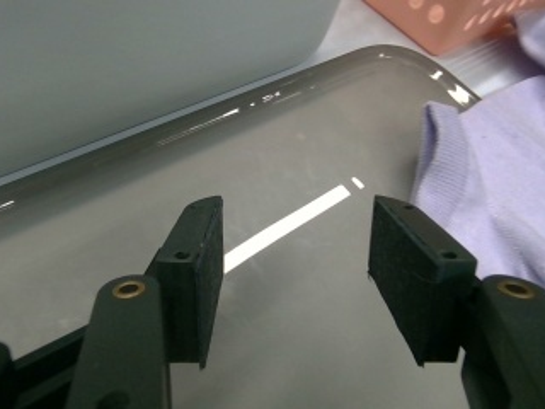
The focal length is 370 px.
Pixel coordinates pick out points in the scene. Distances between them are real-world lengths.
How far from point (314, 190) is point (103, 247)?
3.33 inches

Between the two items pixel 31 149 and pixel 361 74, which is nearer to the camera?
pixel 31 149

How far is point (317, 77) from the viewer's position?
0.19m

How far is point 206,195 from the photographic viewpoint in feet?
0.47

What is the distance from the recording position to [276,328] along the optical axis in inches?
4.85

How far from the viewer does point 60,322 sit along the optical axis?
11.1 cm

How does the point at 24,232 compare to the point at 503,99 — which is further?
the point at 503,99

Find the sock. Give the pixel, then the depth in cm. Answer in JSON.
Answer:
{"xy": [511, 186], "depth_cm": 16.7}

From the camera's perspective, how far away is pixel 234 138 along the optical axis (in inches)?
6.37

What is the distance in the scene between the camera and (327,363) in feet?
0.39

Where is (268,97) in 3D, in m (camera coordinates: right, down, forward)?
(-0.002, -0.052, 0.178)

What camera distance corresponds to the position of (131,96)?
0.14 metres

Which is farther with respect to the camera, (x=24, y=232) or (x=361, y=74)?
(x=361, y=74)

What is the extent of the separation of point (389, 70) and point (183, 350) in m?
0.19

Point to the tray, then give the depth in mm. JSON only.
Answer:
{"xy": [111, 256], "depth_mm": 125}

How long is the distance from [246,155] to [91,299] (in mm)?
81

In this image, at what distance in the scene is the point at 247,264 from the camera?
0.13 meters

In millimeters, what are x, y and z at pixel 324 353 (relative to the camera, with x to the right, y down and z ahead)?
(17, 49, 122)

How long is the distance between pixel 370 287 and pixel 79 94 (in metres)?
0.12
